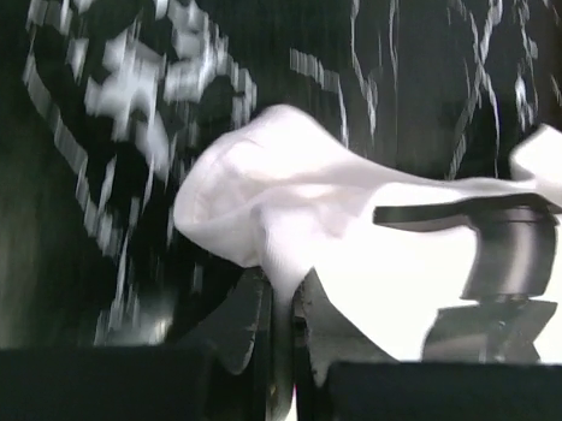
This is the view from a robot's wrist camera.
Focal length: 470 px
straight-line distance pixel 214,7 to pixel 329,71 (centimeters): 4
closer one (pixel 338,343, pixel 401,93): pixel 338,343
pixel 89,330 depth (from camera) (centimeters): 15
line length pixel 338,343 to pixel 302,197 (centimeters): 7
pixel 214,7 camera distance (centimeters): 15
